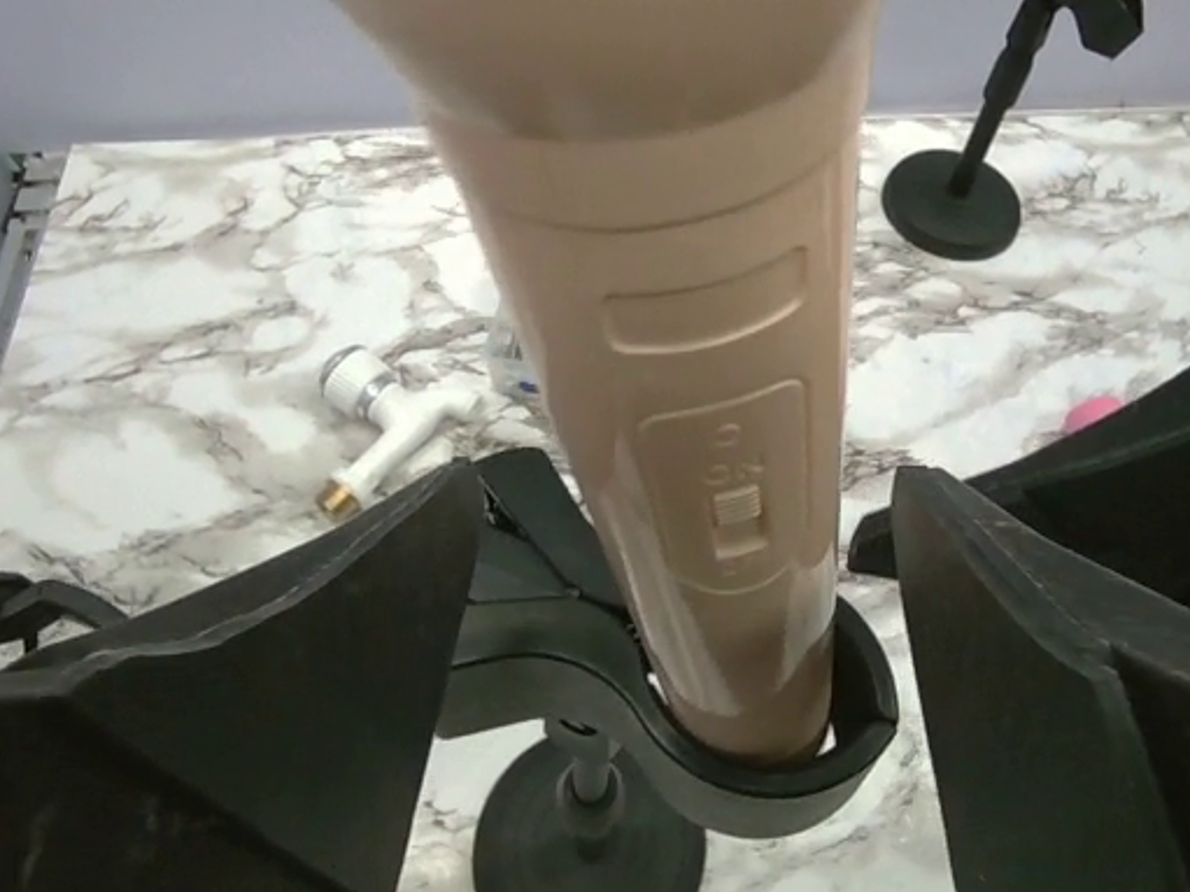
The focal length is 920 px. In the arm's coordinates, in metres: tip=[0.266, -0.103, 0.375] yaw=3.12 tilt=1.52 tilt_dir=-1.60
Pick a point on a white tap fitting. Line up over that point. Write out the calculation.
White tap fitting: pixel (362, 387)
Spot straight below the gripper: (625, 855)
Gap right in the image ≈ -0.169 m
Gap up in the image ≈ 0.238 m
Image right, in the arm's axes = (cos(yaw), sin(yaw)) = (cos(3.12), sin(3.12)) = (-1.000, 0.022)
Image up, in the arm's axes = (-sin(yaw), cos(yaw)) = (-0.022, -1.000)
Move = gap right × image right + gap up × image up = -0.169 × (-1.000, 0.022) + 0.238 × (-0.022, -1.000) = (0.164, -0.242) m
Goal = tip + move = (0.266, -0.103) + (0.164, -0.242) = (0.430, -0.345) m
Length of the move = √(0.164² + (-0.242)²) = 0.292 m
Lined up before the move (within 0.02 m)? 0.292 ≥ 0.02, so no
